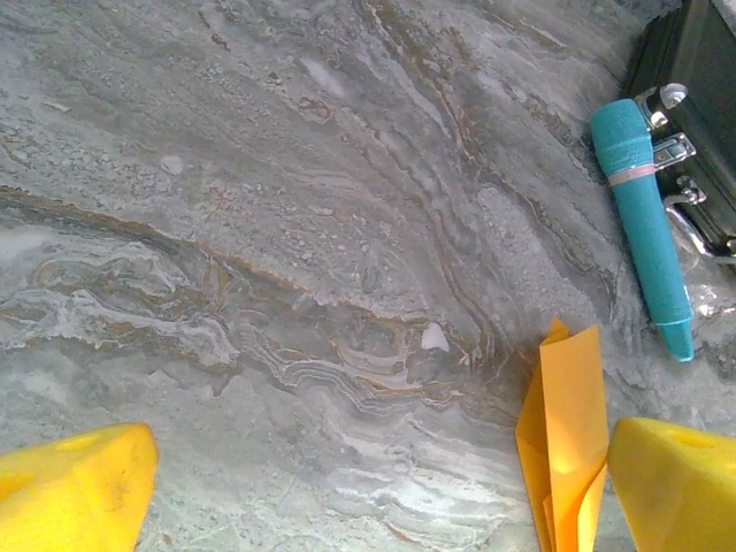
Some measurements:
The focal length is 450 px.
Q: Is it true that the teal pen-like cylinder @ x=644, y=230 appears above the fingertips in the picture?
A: yes
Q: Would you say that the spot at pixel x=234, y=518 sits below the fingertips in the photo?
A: yes
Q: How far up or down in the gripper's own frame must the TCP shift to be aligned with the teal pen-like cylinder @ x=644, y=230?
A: 0.061 meters down
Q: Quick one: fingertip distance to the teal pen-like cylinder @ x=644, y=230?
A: 0.391 meters
